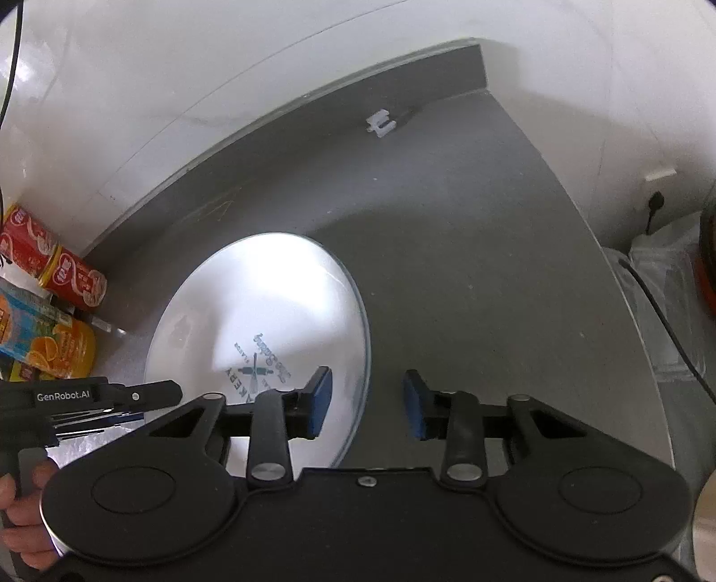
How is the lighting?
Fairly dim, with some glare
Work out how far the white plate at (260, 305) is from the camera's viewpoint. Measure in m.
It's roughly 0.221 m from the lens.
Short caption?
Gripper over a kitchen counter
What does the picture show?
A black gripper reaches toward a white plate on a grey counter, with red cans and an orange drink container off to the left.
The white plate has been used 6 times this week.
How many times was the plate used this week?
6 times
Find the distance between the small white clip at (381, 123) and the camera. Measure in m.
Depth: 0.263 m.
